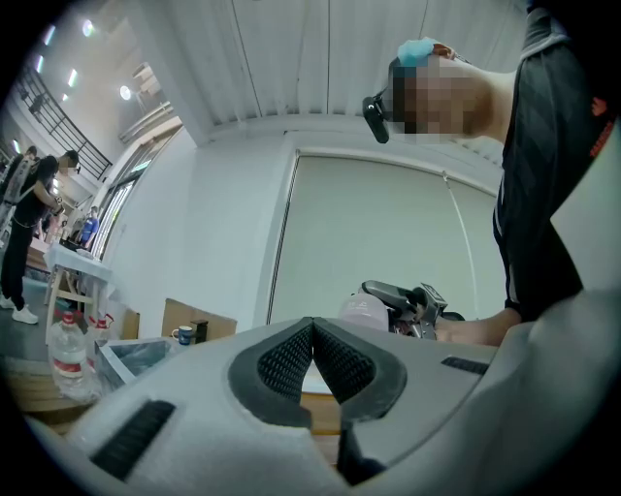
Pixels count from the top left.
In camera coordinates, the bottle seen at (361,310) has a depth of 19.8 cm.
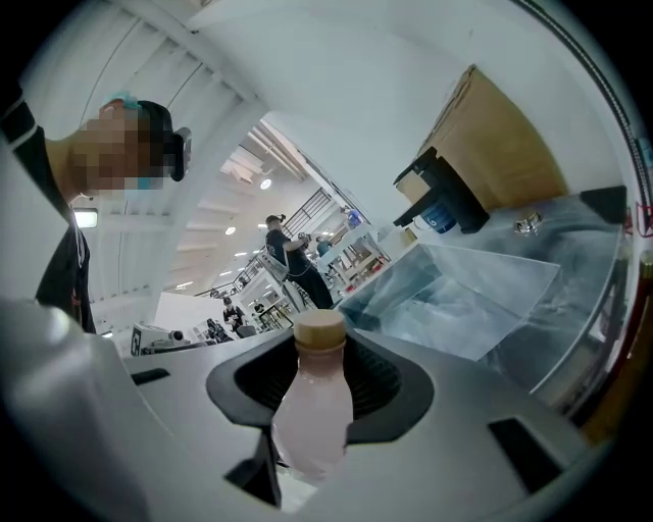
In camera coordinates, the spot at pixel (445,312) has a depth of 29.7 cm.
